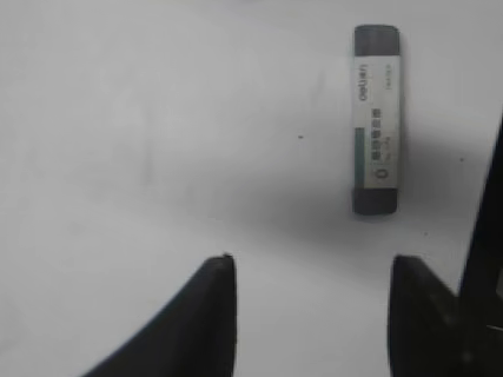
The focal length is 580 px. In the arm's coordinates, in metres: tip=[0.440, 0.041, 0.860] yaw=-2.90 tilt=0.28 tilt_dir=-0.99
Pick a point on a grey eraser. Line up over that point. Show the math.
Grey eraser: at (377, 136)
Where the gripper would land: (331, 216)
Offset right in the picture: about 0.016 m
Offset up in the picture: about 0.029 m
Picture right, in the arm's axes = (cos(yaw), sin(yaw)) = (cos(-2.90), sin(-2.90)) = (-0.971, -0.239)
Picture up, in the arm's axes = (-sin(yaw), cos(yaw)) = (0.239, -0.971)
Move = offset right * picture right + offset up * picture up = 0.016 * (-0.971, -0.239) + 0.029 * (0.239, -0.971) = (-0.009, -0.032) m
Goal = tip + move = (0.440, 0.041) + (-0.009, -0.032) = (0.431, 0.009) m
Length of the move = sqrt((-0.009)^2 + (-0.032)^2) = 0.033 m
Lined up before the move (within 0.02 m)? 0.033 >= 0.02, so no
